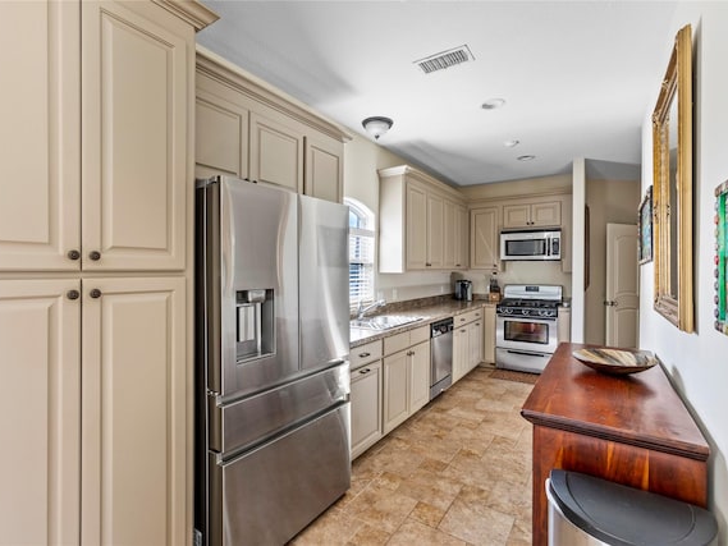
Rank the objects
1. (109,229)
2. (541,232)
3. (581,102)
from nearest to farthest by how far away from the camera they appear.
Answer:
(109,229), (581,102), (541,232)

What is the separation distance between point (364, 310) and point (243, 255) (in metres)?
2.23

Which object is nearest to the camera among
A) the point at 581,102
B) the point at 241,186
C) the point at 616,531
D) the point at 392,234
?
the point at 616,531

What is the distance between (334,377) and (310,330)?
38cm

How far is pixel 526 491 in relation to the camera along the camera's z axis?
247cm

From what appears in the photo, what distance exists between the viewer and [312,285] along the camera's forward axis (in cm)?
206

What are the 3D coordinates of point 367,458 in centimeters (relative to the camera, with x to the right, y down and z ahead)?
(2, 138, 285)

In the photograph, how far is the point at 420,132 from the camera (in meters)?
3.70

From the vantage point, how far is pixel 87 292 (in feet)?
3.99

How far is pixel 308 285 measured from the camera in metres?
2.04

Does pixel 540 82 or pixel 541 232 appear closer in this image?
pixel 540 82

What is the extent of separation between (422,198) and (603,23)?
251 centimetres

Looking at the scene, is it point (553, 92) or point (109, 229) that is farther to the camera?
point (553, 92)

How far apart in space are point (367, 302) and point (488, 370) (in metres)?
2.35

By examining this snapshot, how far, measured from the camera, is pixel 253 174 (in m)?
2.05

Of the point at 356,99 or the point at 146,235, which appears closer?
the point at 146,235

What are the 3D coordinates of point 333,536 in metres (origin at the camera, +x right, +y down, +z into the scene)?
(-0.17, 1.40, 2.03)

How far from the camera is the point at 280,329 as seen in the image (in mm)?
1870

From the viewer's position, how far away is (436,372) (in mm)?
3986

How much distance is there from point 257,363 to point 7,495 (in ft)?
2.96

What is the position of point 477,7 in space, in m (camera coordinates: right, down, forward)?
(0.56, -1.32, 1.92)

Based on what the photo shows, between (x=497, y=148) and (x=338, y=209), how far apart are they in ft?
8.96

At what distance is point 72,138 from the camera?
1.17 metres
